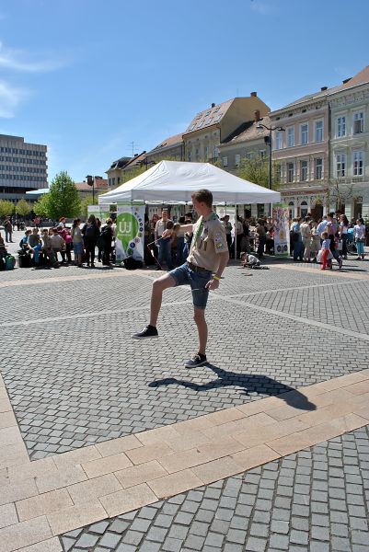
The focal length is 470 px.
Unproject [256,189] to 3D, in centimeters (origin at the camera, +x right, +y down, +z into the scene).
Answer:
(269, -323, 1781)

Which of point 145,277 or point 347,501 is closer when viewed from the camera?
point 347,501

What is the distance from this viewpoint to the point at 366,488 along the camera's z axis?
288 centimetres

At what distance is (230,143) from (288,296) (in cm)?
4871

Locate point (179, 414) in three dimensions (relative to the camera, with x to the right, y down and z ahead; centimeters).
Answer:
(-4, 113, 388)

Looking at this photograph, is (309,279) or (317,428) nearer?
(317,428)

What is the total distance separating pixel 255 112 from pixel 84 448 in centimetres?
5848

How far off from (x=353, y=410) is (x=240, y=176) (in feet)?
137

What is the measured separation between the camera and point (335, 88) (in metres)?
41.2

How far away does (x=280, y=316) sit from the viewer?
7.58 meters

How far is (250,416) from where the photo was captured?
383cm

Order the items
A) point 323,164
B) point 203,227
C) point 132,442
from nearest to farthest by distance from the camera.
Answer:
point 132,442 → point 203,227 → point 323,164

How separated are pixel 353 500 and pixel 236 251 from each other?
15715 millimetres

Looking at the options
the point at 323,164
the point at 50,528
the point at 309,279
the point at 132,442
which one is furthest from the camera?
the point at 323,164

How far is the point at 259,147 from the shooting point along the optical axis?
50938mm

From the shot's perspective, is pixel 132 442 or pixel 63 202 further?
pixel 63 202

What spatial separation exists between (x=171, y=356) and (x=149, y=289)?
17.4 feet

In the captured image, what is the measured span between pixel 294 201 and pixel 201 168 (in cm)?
2878

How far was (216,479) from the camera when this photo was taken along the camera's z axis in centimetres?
295

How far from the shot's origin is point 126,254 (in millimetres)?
15734

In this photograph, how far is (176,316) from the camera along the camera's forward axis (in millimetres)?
7672

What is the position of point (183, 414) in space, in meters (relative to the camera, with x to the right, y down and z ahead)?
(-0.01, 1.13, 3.88)

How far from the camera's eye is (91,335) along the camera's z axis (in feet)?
21.2
